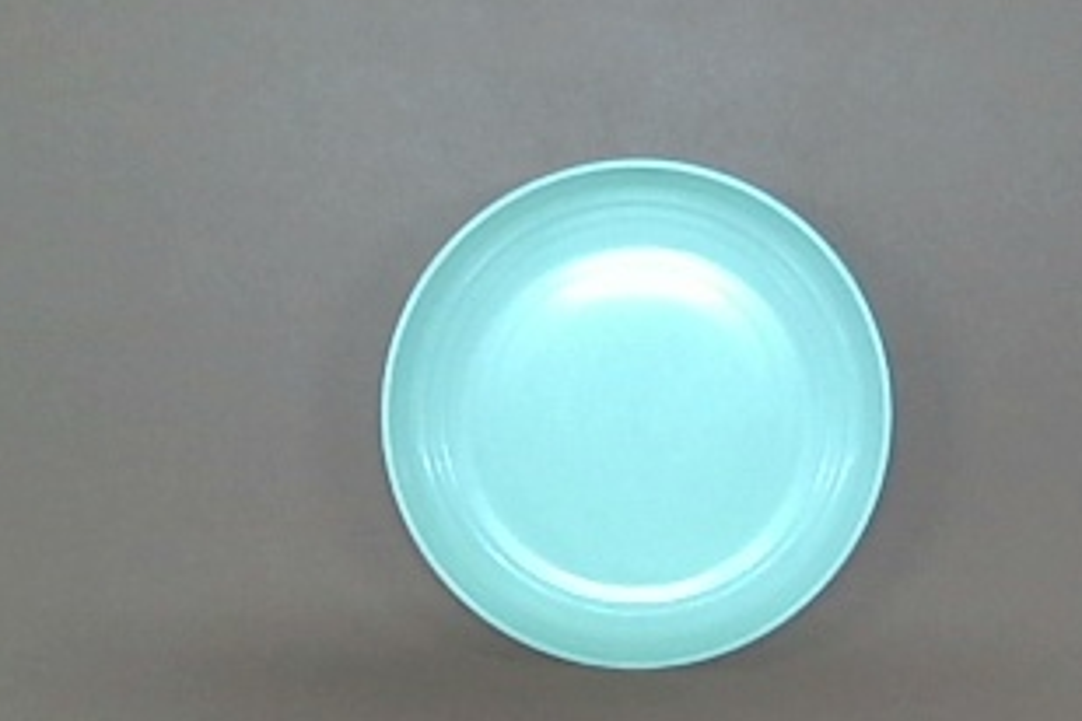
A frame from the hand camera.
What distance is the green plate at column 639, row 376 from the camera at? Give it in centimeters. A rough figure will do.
54
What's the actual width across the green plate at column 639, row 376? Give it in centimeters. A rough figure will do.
20
